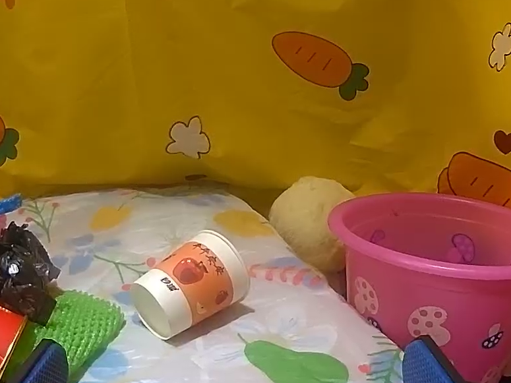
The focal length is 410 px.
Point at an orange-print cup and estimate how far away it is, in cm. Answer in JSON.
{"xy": [204, 275], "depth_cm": 31.8}
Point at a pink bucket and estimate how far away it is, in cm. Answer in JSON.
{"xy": [453, 269], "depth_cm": 25.1}
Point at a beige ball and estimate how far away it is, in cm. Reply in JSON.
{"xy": [299, 213], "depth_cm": 55.1}
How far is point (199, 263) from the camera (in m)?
0.322
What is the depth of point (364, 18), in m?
0.567
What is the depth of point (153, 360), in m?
0.298
